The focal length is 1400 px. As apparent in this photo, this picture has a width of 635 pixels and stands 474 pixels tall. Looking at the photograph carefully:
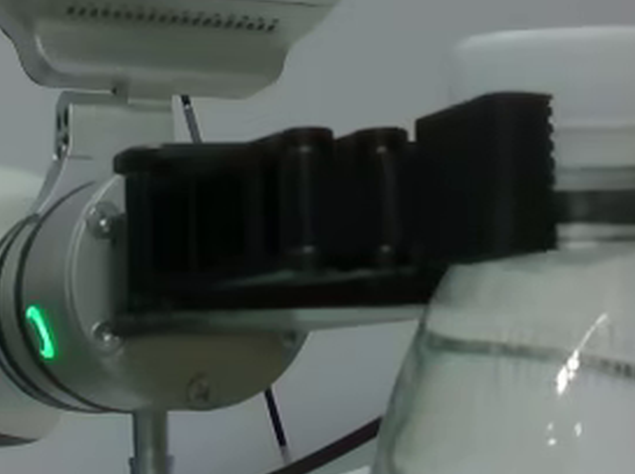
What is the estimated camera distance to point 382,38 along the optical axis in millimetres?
742

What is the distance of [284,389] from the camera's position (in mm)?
793

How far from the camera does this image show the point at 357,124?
0.750 meters

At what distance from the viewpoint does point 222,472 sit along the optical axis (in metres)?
0.788

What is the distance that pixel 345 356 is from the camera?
0.789 m

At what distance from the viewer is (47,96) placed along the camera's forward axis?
2.352ft

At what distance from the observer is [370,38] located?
74.1 centimetres

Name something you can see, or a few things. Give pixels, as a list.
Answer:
- white cap [578, 89]
